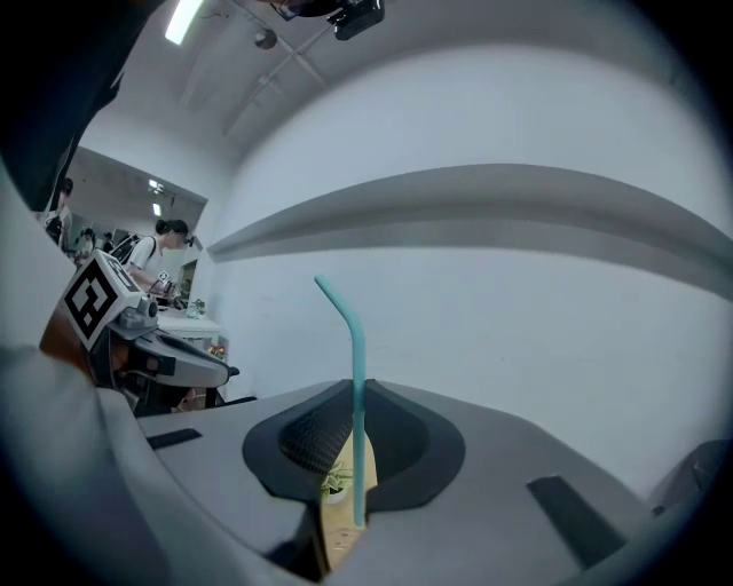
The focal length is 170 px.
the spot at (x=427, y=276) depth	51 centimetres
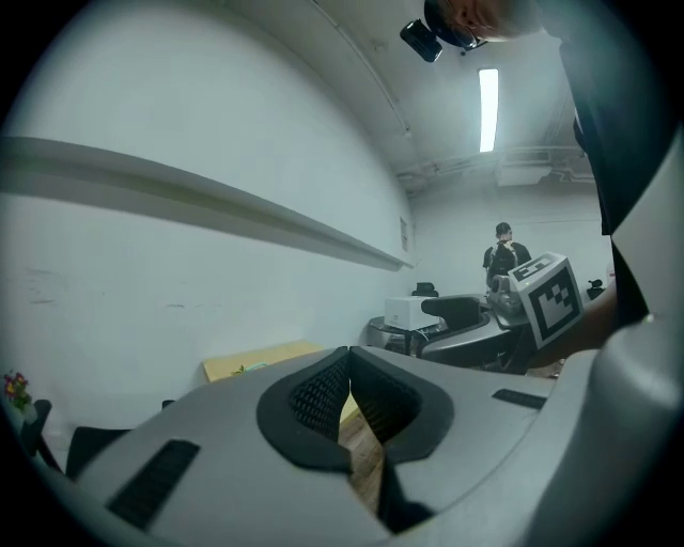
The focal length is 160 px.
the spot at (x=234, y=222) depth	70 centimetres
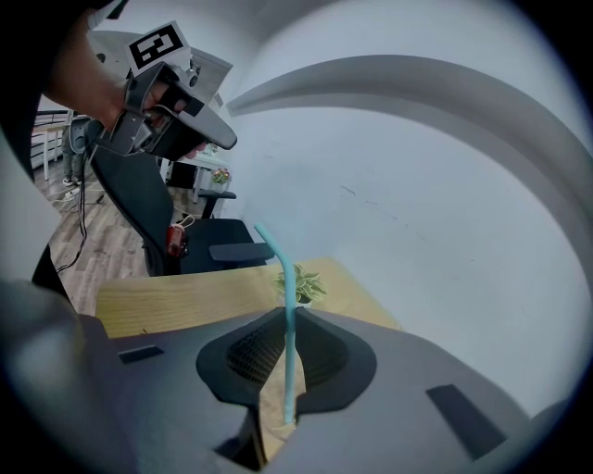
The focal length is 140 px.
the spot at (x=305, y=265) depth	41 centimetres
